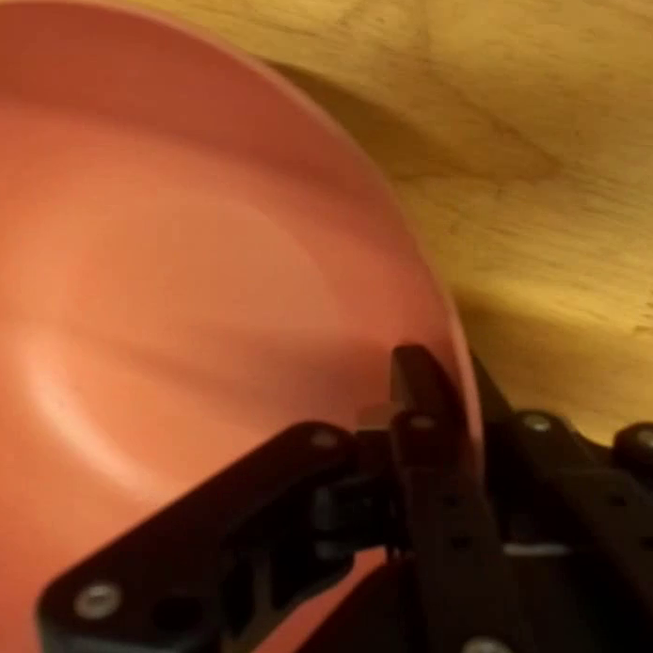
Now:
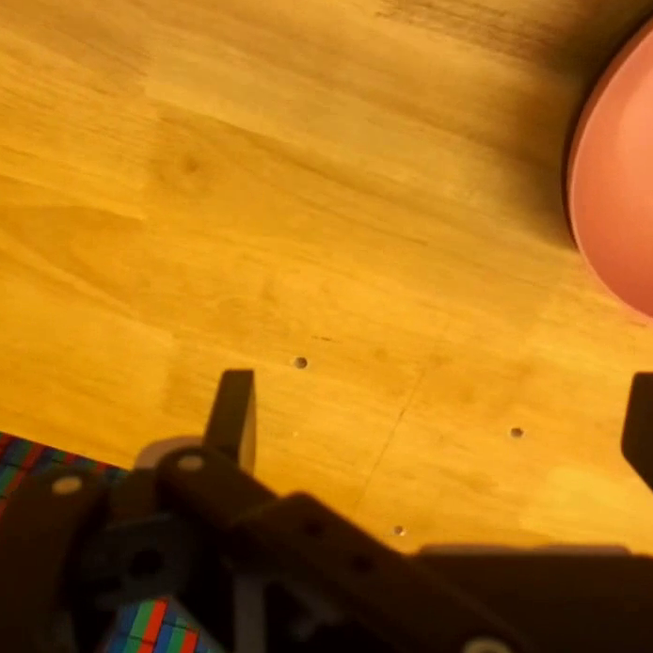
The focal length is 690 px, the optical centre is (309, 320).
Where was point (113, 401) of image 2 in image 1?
out of view
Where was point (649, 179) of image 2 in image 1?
out of view
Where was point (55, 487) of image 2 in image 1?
on the gripper
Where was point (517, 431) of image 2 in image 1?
out of view
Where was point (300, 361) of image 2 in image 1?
out of view
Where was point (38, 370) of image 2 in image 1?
out of view
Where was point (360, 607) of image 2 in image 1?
on the gripper
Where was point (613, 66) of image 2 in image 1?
out of view
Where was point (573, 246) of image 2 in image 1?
out of view
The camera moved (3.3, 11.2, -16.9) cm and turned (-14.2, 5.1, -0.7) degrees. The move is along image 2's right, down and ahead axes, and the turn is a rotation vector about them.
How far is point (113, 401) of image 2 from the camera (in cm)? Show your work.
Same point in image 1: out of view, so can't triangulate
Depth ≈ 51.2 cm
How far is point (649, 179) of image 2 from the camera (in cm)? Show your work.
Same point in image 1: out of view, so can't triangulate
Depth ≈ 37.0 cm
